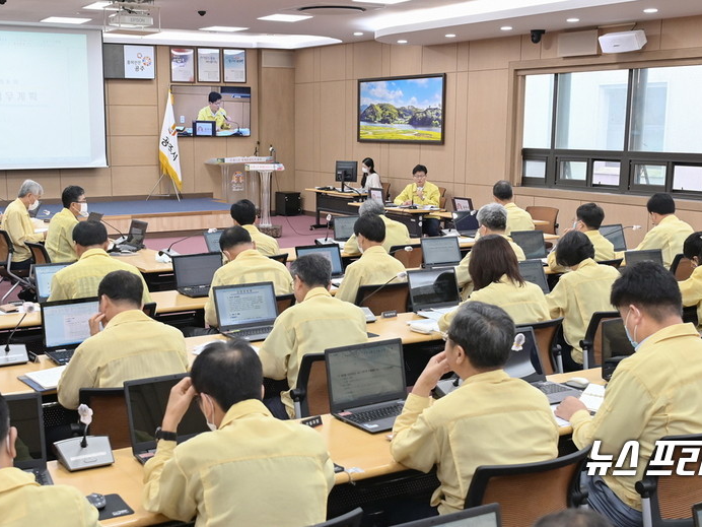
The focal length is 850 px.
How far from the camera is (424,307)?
5.35m

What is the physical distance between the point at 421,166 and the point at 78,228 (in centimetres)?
732

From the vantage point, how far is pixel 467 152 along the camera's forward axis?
41.0 feet

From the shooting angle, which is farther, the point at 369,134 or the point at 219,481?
the point at 369,134

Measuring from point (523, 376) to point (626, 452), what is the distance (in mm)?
992

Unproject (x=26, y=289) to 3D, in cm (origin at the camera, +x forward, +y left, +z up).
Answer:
(771, 302, -25)

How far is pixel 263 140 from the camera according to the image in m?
15.7

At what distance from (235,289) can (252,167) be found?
842cm

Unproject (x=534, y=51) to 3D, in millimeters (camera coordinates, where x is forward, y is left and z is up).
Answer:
(11277, -2398, 2785)

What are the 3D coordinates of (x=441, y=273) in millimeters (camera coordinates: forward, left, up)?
(5491, -582, -65)

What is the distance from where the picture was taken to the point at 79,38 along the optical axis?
13252mm

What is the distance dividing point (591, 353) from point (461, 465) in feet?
7.82

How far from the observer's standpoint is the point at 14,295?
868 centimetres

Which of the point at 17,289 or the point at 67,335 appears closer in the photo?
the point at 67,335

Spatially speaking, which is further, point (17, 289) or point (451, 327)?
point (17, 289)

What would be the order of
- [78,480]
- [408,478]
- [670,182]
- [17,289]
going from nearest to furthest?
[78,480] < [408,478] < [17,289] < [670,182]

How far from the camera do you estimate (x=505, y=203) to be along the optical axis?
8.57 m

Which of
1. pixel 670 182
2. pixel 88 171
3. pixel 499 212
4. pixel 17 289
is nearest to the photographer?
pixel 499 212

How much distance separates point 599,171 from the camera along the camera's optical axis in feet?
36.4

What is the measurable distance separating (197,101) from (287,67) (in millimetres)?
1921

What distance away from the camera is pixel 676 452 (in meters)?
2.72

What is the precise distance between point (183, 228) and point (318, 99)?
3.88m

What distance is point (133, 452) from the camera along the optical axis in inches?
112
